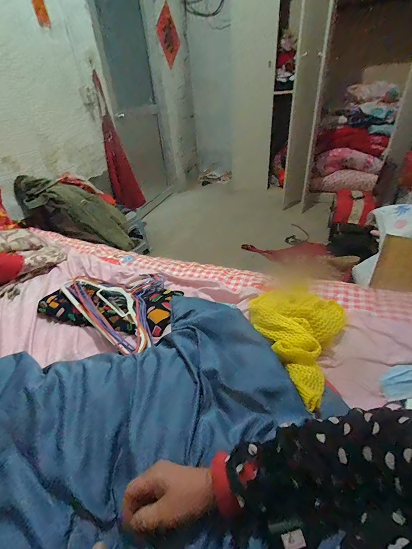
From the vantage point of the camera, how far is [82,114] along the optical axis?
1778 mm

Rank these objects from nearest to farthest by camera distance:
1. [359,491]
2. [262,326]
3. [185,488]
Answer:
[359,491] < [185,488] < [262,326]

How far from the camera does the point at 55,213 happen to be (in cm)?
150.5

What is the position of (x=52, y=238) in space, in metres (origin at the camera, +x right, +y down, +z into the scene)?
(-0.678, -0.159, 1.182)

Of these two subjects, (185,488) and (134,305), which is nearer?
(185,488)

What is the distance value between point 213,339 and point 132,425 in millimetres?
211

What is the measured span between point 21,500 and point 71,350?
1.190ft

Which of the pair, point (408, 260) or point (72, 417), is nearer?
point (72, 417)

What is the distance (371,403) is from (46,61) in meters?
2.194

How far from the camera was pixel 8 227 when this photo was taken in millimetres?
1125

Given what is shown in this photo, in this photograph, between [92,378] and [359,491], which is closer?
[359,491]

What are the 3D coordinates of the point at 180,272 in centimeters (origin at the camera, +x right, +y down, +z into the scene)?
(-9.1, -0.9, 96.4)

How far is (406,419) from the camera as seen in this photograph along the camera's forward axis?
0.276 meters

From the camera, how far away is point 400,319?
28.57 inches

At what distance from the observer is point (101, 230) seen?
157.9 centimetres

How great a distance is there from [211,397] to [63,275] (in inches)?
28.79

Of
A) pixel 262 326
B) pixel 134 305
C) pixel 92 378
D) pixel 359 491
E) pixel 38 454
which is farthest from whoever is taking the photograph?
pixel 134 305

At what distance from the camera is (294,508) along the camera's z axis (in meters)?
0.299

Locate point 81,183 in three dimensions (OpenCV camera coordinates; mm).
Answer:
(-755, -554, 1623)

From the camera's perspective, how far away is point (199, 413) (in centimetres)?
44.2

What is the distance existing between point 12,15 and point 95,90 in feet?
1.704

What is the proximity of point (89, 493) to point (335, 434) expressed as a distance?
0.350 metres

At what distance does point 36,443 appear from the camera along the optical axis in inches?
16.70
